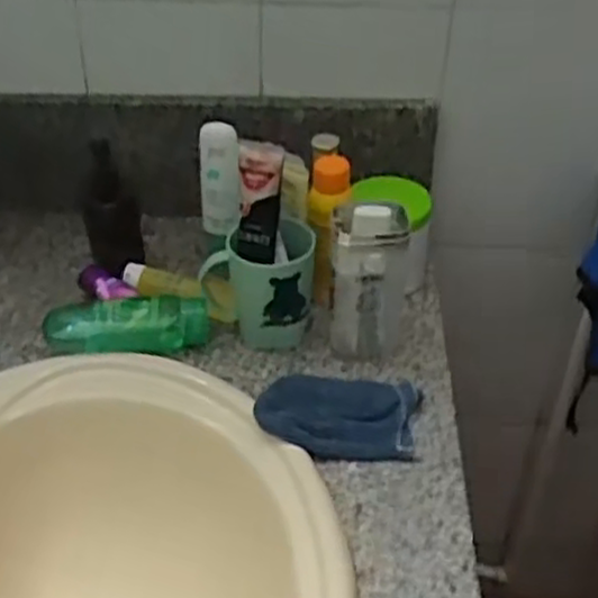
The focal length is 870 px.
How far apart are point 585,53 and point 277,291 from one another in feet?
1.145

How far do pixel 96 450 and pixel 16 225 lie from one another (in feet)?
1.118

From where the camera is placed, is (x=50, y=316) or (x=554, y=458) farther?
(x=554, y=458)

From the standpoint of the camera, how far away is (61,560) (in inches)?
28.32

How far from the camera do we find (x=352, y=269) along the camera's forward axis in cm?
76.9

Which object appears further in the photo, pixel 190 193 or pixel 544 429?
pixel 544 429

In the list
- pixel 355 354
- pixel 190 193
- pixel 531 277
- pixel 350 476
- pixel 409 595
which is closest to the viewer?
pixel 409 595

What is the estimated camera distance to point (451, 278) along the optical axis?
1.111 meters

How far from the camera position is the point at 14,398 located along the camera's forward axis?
2.526 ft

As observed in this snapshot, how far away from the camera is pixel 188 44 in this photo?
899 millimetres

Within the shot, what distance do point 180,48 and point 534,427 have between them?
0.761m

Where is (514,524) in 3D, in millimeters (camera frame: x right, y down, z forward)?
(335, 351, 1379)

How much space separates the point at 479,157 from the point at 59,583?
0.569m

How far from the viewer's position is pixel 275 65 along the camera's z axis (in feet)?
3.432

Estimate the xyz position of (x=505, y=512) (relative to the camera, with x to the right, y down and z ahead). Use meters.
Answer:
(0.318, 0.329, 1.364)

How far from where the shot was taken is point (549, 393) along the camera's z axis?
1.258 meters

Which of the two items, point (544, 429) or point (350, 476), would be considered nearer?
point (350, 476)

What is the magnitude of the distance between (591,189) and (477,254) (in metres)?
0.151

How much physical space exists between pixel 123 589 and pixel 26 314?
0.973 ft

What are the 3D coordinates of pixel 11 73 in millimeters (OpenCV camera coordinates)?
(-330, -259, 978)

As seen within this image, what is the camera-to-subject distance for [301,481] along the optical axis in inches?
28.78

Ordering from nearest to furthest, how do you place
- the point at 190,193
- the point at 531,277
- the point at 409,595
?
1. the point at 409,595
2. the point at 190,193
3. the point at 531,277

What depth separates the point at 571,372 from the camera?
1202mm
